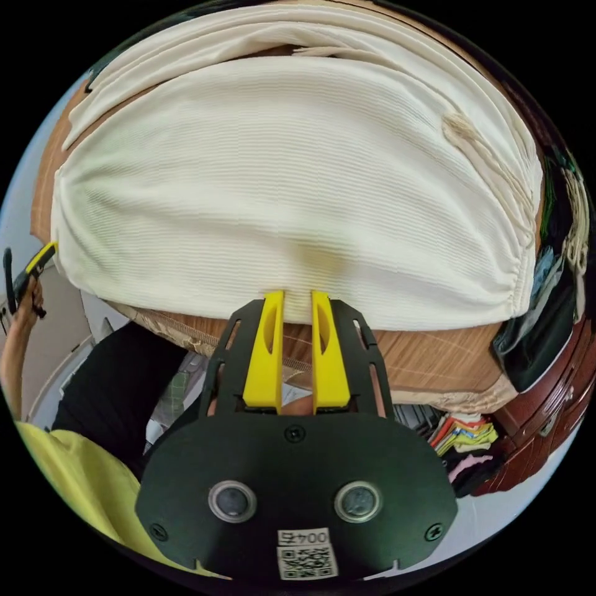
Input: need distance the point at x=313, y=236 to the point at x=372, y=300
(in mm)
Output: 71
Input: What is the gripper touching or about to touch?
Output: The edge of a cream ribbed fabric
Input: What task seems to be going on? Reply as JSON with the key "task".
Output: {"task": "handling or folding a garment on a table"}
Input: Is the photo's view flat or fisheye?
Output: Fisheye, with dark corners
